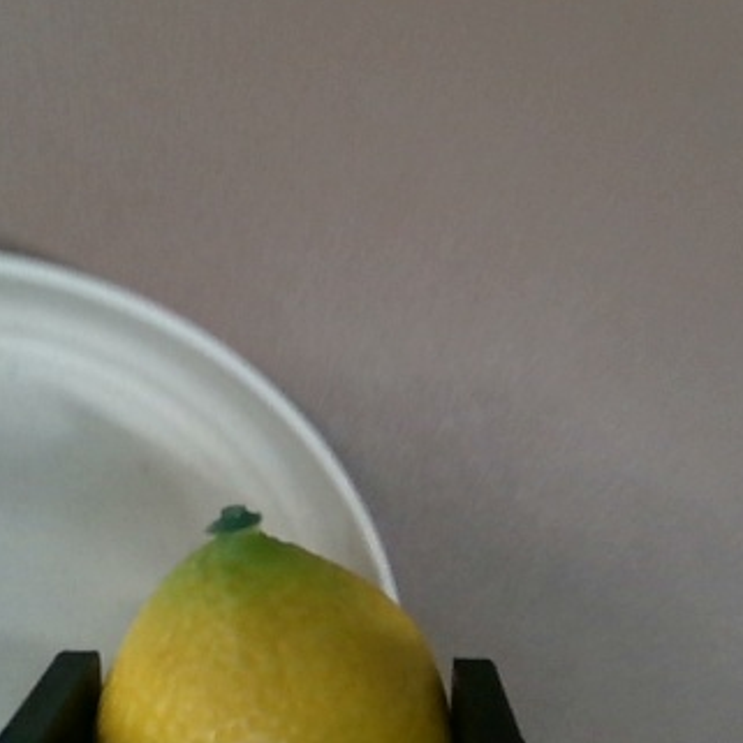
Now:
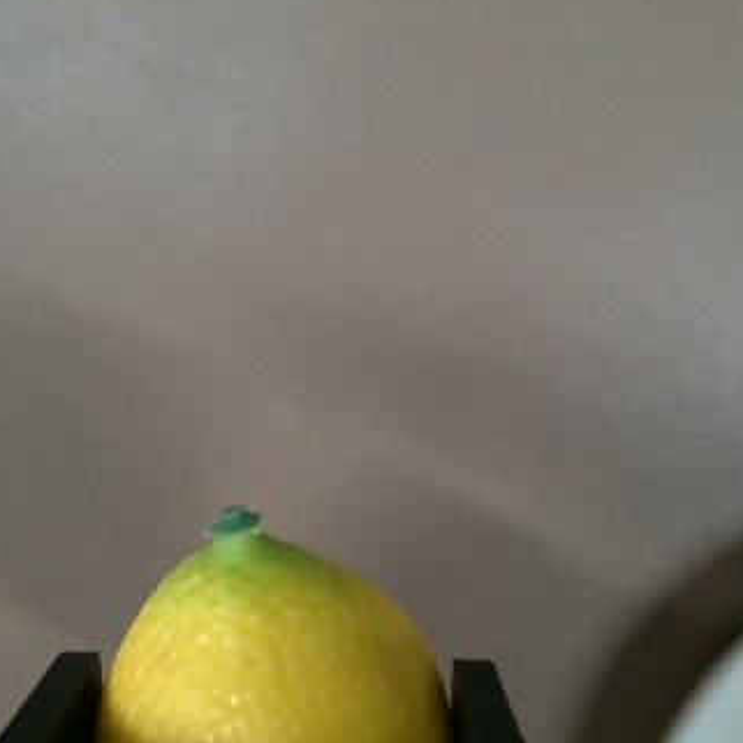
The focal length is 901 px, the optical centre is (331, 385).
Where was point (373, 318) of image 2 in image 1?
out of view
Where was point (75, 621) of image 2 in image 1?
out of view
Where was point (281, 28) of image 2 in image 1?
out of view
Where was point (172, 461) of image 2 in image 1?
out of view
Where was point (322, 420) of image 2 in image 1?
out of view
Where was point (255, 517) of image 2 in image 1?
moved
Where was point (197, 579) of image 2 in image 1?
moved
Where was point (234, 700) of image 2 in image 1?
moved
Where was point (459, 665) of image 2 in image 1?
on the gripper
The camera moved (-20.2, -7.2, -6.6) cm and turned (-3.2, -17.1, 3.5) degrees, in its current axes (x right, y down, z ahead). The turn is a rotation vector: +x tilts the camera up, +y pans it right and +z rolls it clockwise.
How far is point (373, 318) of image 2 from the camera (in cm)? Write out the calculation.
Match in image 1: out of view, so can't triangulate
Estimated depth ≈ 25.1 cm
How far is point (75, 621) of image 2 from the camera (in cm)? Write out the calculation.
Match in image 1: out of view, so can't triangulate
Estimated depth ≈ 26.9 cm
